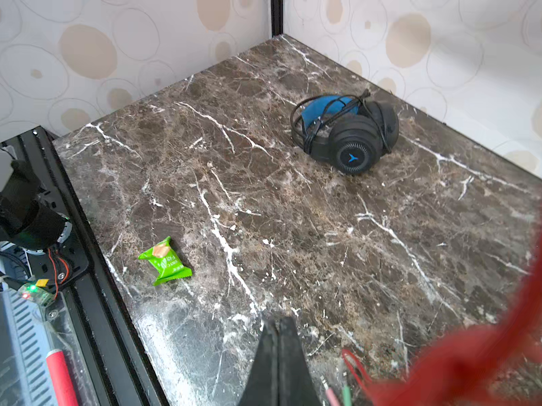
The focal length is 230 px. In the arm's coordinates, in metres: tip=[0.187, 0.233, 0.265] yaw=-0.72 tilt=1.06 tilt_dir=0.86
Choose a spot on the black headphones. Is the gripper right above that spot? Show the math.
Black headphones: pixel (364, 134)
Going straight down, the gripper lands at: (279, 352)
Error right in the image ≈ 0.146 m
Error up in the image ≈ 0.287 m
Image right, in the arm's axes = (cos(yaw), sin(yaw)) = (cos(-0.72), sin(-0.72)) = (0.752, -0.659)
Image up, in the arm's axes = (-sin(yaw), cos(yaw)) = (0.659, 0.752)
Move = error right × image right + error up × image up = 0.146 × (0.752, -0.659) + 0.287 × (0.659, 0.752) = (0.299, 0.120) m
Goal = tip + move = (0.187, 0.233) + (0.299, 0.120) = (0.486, 0.353) m
Distance to move = √(0.299² + 0.120²) = 0.322 m
Lined up (within 0.02 m)? 0.322 ≥ 0.02, so no
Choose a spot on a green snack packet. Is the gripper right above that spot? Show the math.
Green snack packet: pixel (161, 255)
Going straight down, the gripper lands at: (279, 352)
Error right in the image ≈ -0.176 m
Error up in the image ≈ 0.116 m
Image right, in the arm's axes = (cos(yaw), sin(yaw)) = (cos(-0.72), sin(-0.72)) = (0.752, -0.659)
Image up, in the arm's axes = (-sin(yaw), cos(yaw)) = (0.659, 0.752)
Move = error right × image right + error up × image up = -0.176 × (0.752, -0.659) + 0.116 × (0.659, 0.752) = (-0.056, 0.203) m
Goal = tip + move = (0.187, 0.233) + (-0.056, 0.203) = (0.131, 0.436) m
Distance to move = √((-0.056)² + 0.203²) = 0.211 m
Lined up (within 0.02 m)? 0.211 ≥ 0.02, so no
